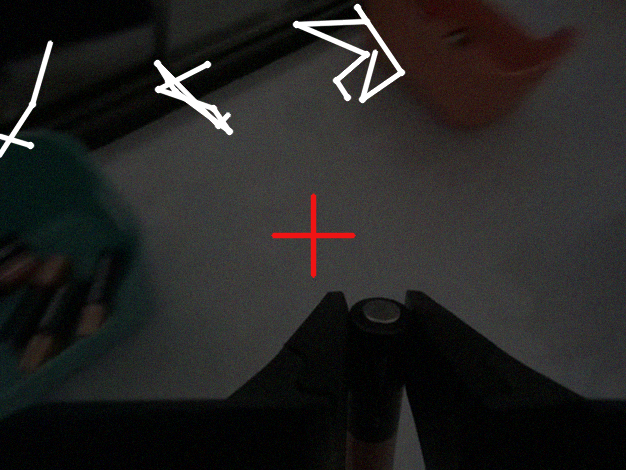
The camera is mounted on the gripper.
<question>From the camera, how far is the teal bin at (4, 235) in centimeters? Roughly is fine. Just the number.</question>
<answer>24</answer>
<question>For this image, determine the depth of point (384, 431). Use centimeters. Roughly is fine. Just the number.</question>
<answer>10</answer>
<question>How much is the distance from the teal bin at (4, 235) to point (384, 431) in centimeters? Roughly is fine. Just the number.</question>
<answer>24</answer>
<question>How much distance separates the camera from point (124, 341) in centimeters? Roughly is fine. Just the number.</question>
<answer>22</answer>
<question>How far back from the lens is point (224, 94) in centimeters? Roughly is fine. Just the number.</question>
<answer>31</answer>
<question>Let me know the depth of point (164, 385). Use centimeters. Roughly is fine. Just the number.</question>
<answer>21</answer>
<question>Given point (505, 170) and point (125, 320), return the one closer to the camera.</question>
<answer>point (125, 320)</answer>
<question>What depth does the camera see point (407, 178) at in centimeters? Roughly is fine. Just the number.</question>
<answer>29</answer>
